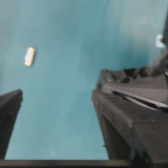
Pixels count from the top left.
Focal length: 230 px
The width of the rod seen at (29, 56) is 1.5 cm.
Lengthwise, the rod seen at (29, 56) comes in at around 2.9 cm.
